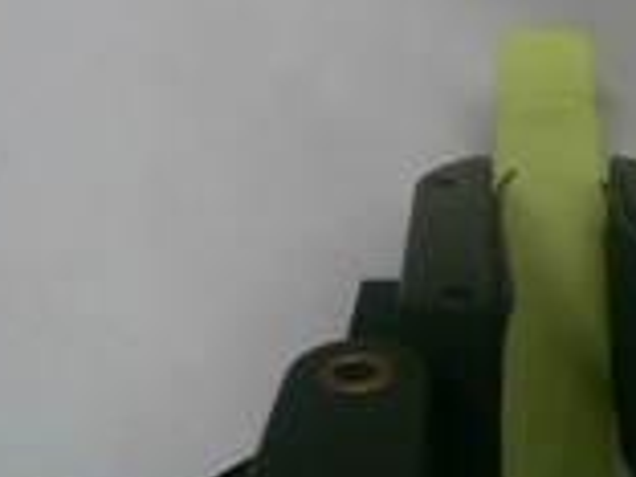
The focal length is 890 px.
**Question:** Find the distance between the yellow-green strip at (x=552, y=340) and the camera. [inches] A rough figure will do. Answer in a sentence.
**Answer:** Looking through the camera, the yellow-green strip at (x=552, y=340) is about 3 in away.

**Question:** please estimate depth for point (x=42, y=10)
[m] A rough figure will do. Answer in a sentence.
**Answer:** From the lens, point (x=42, y=10) is about 0.14 m away.

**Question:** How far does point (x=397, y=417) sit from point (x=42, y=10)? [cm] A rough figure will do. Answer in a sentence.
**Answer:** A straight line from point (x=42, y=10) to point (x=397, y=417) would be 10 cm long.

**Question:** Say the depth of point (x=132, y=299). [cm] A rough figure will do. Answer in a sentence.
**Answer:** Point (x=132, y=299) is at a depth of 12 cm.

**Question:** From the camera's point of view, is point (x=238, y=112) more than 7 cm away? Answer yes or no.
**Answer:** yes

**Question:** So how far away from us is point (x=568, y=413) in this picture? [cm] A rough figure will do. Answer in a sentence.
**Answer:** Along the camera's viewing axis, point (x=568, y=413) is 8 cm out.

